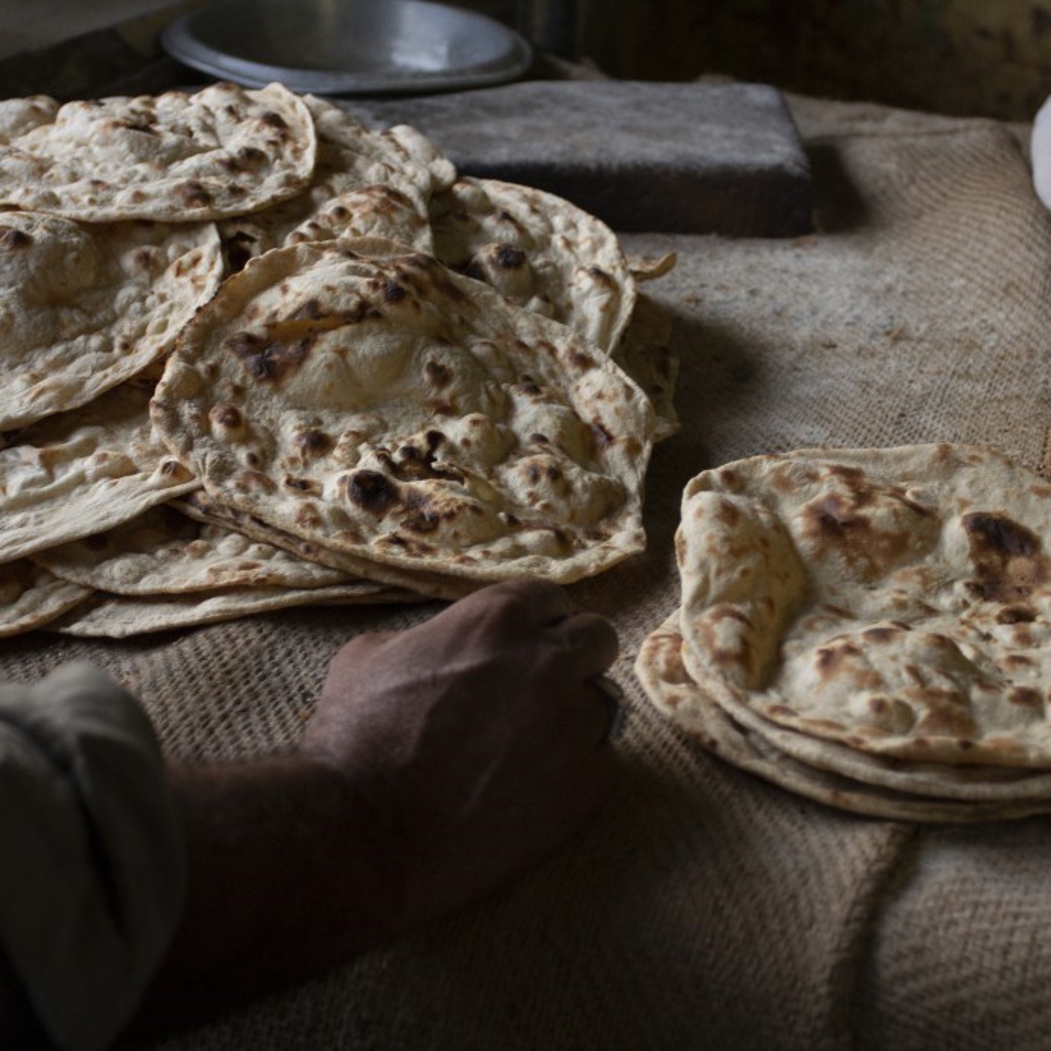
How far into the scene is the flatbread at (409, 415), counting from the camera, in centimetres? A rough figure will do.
That's 100cm.
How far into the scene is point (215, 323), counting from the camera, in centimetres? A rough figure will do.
That's 100cm.
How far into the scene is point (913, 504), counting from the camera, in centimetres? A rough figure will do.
That's 91cm.
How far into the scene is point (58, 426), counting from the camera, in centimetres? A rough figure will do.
That's 99cm.
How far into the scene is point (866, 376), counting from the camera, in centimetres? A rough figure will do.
That's 117cm.
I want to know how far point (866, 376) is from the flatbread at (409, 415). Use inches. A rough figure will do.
Approximately 12in.
